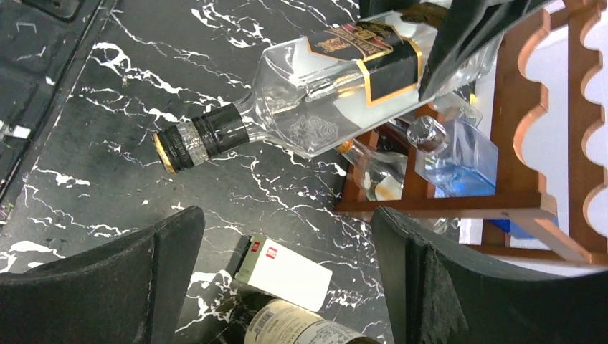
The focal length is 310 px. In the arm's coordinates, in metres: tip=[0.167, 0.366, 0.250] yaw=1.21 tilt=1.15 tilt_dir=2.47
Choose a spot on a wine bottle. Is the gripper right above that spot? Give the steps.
Wine bottle: pixel (330, 79)
Going straight down, the gripper lands at: (171, 223)
Error right in the picture ≈ 0.038 m
Error up in the picture ≈ 0.085 m
Picture right, in the arm's axes = (cos(yaw), sin(yaw)) = (cos(1.21), sin(1.21)) = (0.353, 0.936)
Picture up, in the arm's axes = (-sin(yaw), cos(yaw)) = (-0.936, 0.353)
Move = error right × picture right + error up × picture up = 0.038 × (0.353, 0.936) + 0.085 × (-0.936, 0.353) = (-0.066, 0.066) m
Goal = tip + move = (0.167, 0.366) + (-0.066, 0.066) = (0.101, 0.432) m
Distance to move = √((-0.066)² + 0.066²) = 0.093 m
Lined up (within 0.02 m)? 0.093 ≥ 0.02, so no
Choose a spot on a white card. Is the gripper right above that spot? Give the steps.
White card: pixel (287, 272)
Going straight down, the gripper lands at: (171, 223)
Error right in the picture ≈ 0.128 m
Error up in the picture ≈ -0.058 m
Picture right, in the arm's axes = (cos(yaw), sin(yaw)) = (cos(1.21), sin(1.21)) = (0.353, 0.936)
Picture up, in the arm's axes = (-sin(yaw), cos(yaw)) = (-0.936, 0.353)
Move = error right × picture right + error up × picture up = 0.128 × (0.353, 0.936) + (-0.058) × (-0.936, 0.353) = (0.099, 0.099) m
Goal = tip + move = (0.167, 0.366) + (0.099, 0.099) = (0.266, 0.465) m
Distance to move = √(0.099² + 0.099²) = 0.140 m
Lined up (within 0.02 m)? 0.140 ≥ 0.02, so no
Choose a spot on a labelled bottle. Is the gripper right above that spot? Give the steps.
Labelled bottle: pixel (308, 326)
Going straight down, the gripper lands at: (171, 223)
Error right in the picture ≈ 0.090 m
Error up in the picture ≈ -0.091 m
Picture right, in the arm's axes = (cos(yaw), sin(yaw)) = (cos(1.21), sin(1.21)) = (0.353, 0.936)
Picture up, in the arm's axes = (-sin(yaw), cos(yaw)) = (-0.936, 0.353)
Move = error right × picture right + error up × picture up = 0.090 × (0.353, 0.936) + (-0.091) × (-0.936, 0.353) = (0.117, 0.052) m
Goal = tip + move = (0.167, 0.366) + (0.117, 0.052) = (0.284, 0.418) m
Distance to move = √(0.117² + 0.052²) = 0.128 m
Lined up (within 0.02 m)? 0.128 ≥ 0.02, so no
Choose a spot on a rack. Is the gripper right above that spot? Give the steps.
Rack: pixel (506, 129)
Going straight down, the gripper lands at: (171, 223)
Error right in the picture ≈ 0.257 m
Error up in the picture ≈ 0.090 m
Picture right, in the arm's axes = (cos(yaw), sin(yaw)) = (cos(1.21), sin(1.21)) = (0.353, 0.936)
Picture up, in the arm's axes = (-sin(yaw), cos(yaw)) = (-0.936, 0.353)
Move = error right × picture right + error up × picture up = 0.257 × (0.353, 0.936) + 0.090 × (-0.936, 0.353) = (0.006, 0.272) m
Goal = tip + move = (0.167, 0.366) + (0.006, 0.272) = (0.173, 0.638) m
Distance to move = √(0.006² + 0.272²) = 0.272 m
Lined up (within 0.02 m)? 0.272 ≥ 0.02, so no
